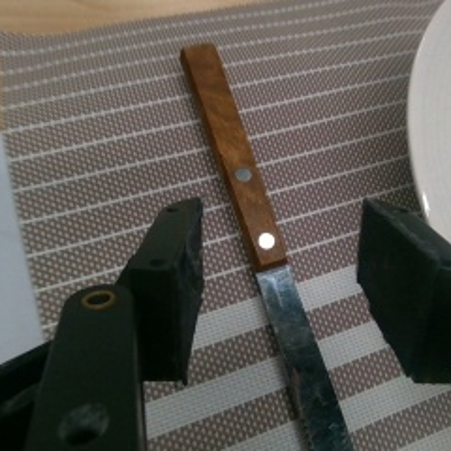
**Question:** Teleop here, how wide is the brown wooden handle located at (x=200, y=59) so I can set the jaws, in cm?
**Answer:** Around 1.4 centimeters across.

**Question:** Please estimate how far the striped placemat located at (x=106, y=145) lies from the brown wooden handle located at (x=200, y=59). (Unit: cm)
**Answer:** My estimate is 5.4 centimeters.

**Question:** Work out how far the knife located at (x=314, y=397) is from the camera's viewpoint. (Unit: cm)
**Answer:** It's 14.6 centimeters away.

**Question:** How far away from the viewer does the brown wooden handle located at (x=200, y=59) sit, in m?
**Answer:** 0.173 meters.

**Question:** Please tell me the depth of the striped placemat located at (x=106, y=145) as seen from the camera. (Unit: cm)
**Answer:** 16.5 centimeters from the camera.

